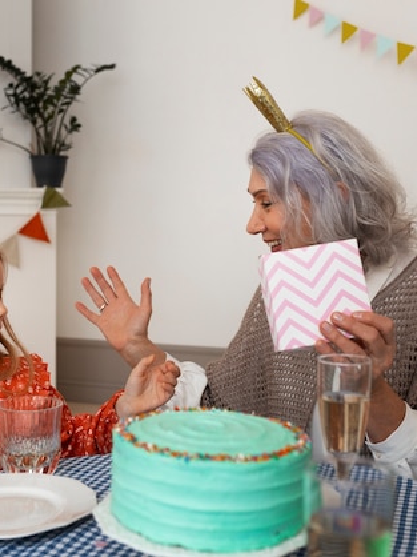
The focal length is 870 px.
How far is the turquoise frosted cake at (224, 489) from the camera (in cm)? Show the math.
Edge pixels: (111, 479), (311, 479)
Real size ≈ 21.8 cm
Size in pixels = 311 − 111 = 200 px
Depth = focal length × real size / size in pixels = 870 × 21.8 / 200 = 94.8 cm
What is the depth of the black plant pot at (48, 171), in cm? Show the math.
Edge pixels: (29, 157), (68, 157)
Real size ≈ 17.9 cm
Size in pixels = 68 − 29 = 39 px
Depth = focal length × real size / size in pixels = 870 × 17.9 / 39 = 399.3 cm
